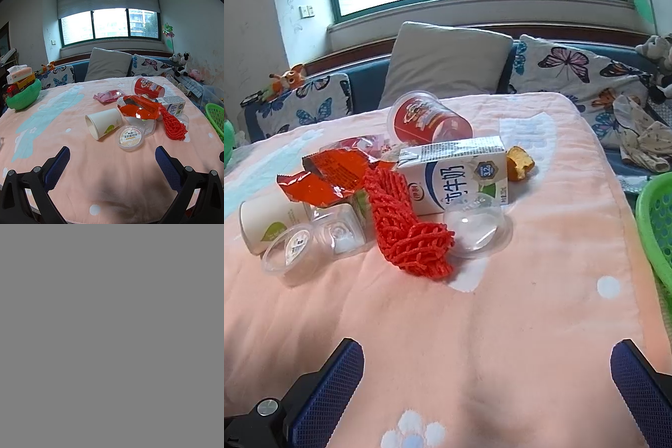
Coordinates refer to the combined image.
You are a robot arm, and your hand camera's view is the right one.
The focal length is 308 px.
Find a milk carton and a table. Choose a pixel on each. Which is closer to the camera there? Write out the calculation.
Milk carton: at (457, 181), depth ≈ 29.5 cm
Table: at (535, 333), depth ≈ 21.1 cm
Compare the depths: 21.1 < 29.5
Closer: table
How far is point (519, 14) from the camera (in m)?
1.467
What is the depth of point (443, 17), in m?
1.490
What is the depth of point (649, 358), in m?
0.184
